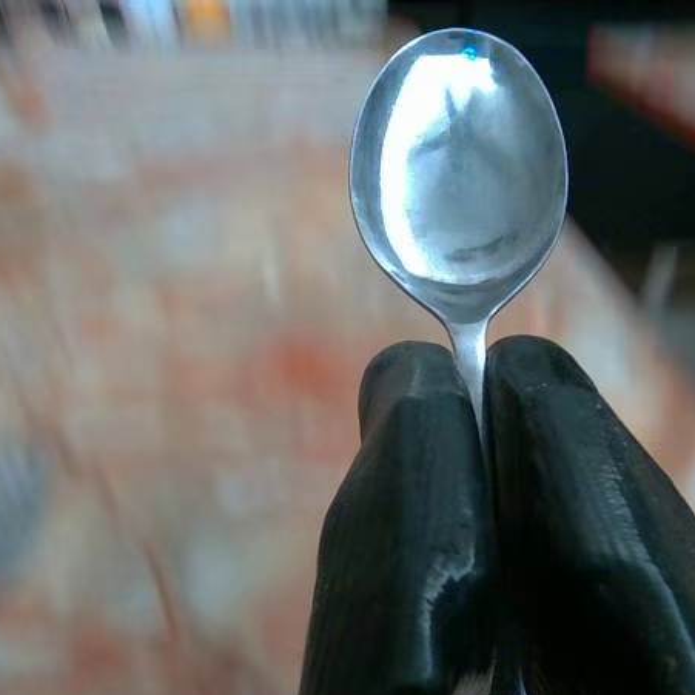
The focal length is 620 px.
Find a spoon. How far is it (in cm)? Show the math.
Position in the image: (459, 162)
Opposite edges: (350, 173), (547, 256)
Size in the image = sqrt((547 - 350)^2 + (256 - 173)^2) = 214 px
Actual size ≈ 4.1 cm
Depth = focal length * actual size / size in the image = 620 * 4.1 / 214 = 11.9 cm
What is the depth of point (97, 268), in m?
0.310
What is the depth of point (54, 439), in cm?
22.2
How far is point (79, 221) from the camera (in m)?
0.347
